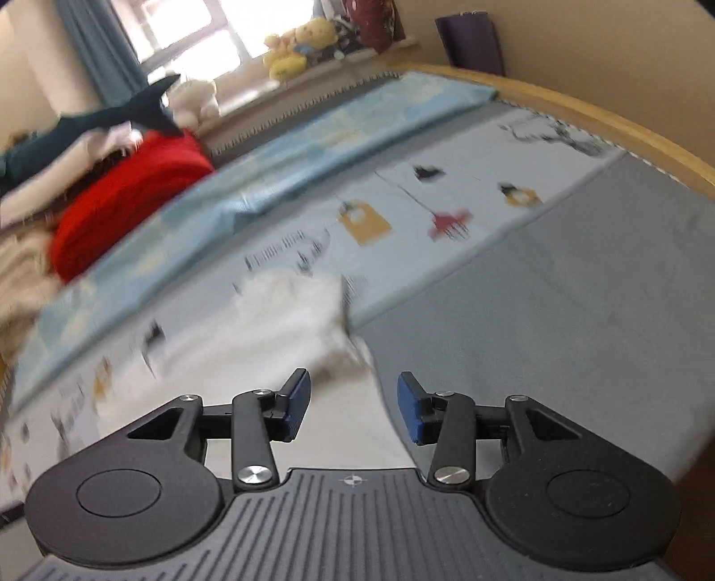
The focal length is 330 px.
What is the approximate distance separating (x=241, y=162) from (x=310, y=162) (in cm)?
20.5

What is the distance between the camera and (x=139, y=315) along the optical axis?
63.1cm

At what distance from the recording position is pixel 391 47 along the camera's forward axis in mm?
1110

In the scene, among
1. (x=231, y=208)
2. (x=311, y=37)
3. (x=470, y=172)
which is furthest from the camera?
(x=311, y=37)

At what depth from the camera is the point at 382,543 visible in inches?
1.63

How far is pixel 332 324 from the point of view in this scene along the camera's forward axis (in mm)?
393

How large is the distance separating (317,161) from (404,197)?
308 mm

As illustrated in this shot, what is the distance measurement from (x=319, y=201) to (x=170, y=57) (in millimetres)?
1806

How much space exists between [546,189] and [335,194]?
15.49 inches

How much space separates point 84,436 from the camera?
1.469 feet

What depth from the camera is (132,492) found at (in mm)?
44

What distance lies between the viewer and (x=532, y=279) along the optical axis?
0.364 m

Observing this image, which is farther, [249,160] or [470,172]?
[249,160]

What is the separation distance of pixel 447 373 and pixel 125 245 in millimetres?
860

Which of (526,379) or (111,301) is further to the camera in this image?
(111,301)

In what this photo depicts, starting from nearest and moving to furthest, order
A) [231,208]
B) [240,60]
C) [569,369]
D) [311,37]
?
1. [569,369]
2. [231,208]
3. [311,37]
4. [240,60]

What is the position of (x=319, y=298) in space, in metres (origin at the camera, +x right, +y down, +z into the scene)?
(-0.047, -0.003, 0.448)

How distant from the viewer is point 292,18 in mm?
1449

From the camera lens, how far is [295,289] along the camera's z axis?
48.9cm

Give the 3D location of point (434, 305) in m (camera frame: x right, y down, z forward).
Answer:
(0.095, 0.006, 0.393)

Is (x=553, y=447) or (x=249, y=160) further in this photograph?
(x=249, y=160)

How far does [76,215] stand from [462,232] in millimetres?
963

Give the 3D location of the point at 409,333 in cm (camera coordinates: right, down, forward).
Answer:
(6.3, 3.8, 37.9)
